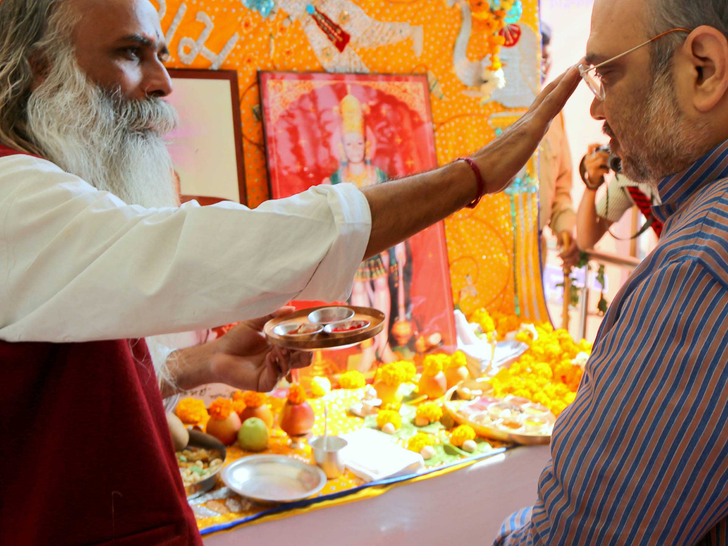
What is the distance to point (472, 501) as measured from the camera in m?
2.47

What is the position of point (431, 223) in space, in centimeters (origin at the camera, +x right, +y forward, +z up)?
(11, 122, 8)

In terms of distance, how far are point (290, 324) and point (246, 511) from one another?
80cm

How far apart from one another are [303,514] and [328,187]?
1.57m

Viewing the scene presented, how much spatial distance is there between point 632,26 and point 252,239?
0.67 metres

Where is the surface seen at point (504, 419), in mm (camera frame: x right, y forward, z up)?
(578, 2960, -601)

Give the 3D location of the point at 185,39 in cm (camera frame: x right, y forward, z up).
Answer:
(-77, 318, 101)

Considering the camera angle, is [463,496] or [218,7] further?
[218,7]

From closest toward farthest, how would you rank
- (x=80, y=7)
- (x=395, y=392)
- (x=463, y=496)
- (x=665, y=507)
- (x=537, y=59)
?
(x=665, y=507) < (x=80, y=7) < (x=463, y=496) < (x=395, y=392) < (x=537, y=59)

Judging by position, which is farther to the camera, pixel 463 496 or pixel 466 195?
pixel 463 496

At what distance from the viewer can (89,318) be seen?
3.39 feet

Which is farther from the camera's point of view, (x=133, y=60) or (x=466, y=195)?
(x=133, y=60)

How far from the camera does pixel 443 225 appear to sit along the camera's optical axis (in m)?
4.01

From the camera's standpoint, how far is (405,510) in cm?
241

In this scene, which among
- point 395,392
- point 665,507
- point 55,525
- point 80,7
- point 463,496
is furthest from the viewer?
point 395,392

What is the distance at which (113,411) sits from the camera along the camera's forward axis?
121cm

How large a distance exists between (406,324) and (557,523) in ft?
9.11

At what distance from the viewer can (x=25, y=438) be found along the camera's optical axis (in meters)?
1.20

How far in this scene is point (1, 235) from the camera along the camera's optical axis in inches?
41.2

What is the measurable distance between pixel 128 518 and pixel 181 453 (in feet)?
4.99

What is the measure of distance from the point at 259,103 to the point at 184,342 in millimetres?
1522

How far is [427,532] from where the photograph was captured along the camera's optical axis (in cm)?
231

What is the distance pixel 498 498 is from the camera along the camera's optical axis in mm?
2490
